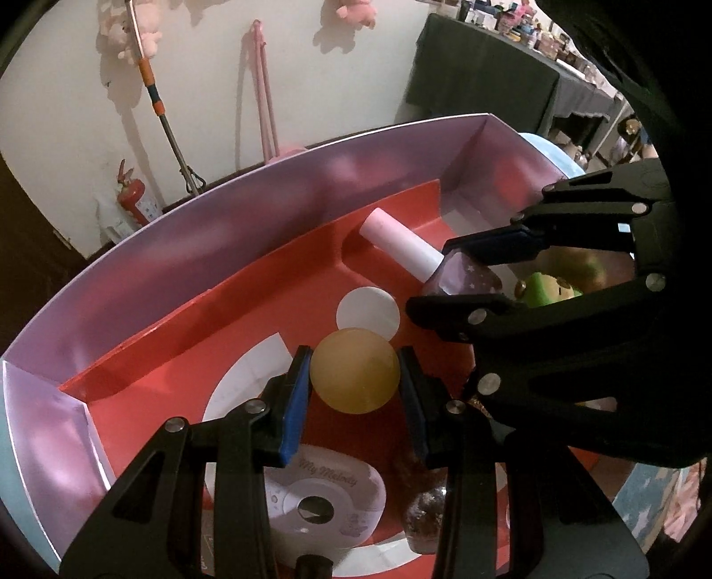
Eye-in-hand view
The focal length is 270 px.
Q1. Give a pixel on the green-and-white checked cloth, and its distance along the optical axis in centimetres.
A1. can't see any green-and-white checked cloth

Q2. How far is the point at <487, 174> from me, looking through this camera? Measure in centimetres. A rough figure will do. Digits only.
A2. 15

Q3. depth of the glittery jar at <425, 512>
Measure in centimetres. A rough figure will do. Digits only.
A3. 8

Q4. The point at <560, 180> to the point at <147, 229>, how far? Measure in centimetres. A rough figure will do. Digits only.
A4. 20

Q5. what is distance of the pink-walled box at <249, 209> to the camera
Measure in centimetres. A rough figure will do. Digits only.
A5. 10

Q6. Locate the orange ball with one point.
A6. <355, 371>

